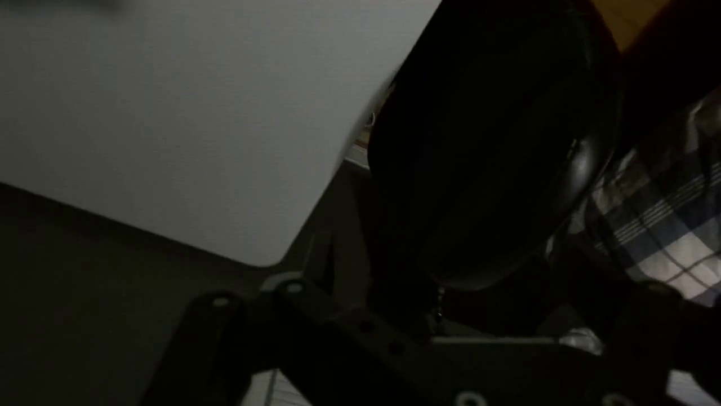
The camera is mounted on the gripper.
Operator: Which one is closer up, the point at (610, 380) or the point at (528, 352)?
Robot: The point at (610, 380)
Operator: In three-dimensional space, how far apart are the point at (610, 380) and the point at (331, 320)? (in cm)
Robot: Roughly 6 cm
